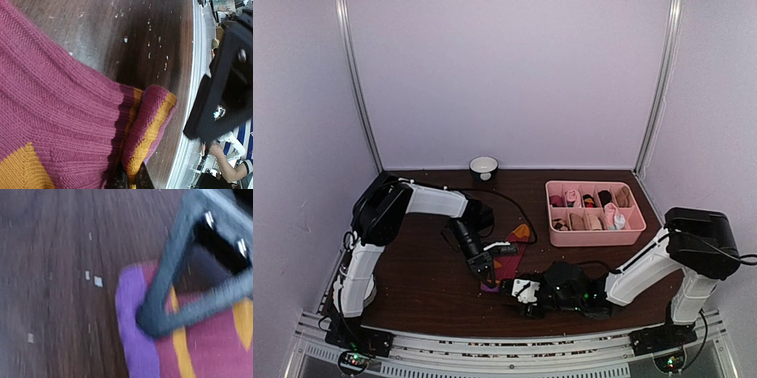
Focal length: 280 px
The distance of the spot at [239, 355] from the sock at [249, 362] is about 0.4 in.
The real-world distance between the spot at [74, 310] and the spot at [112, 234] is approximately 2.4 in.
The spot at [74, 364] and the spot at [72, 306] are 1.2 in apart.
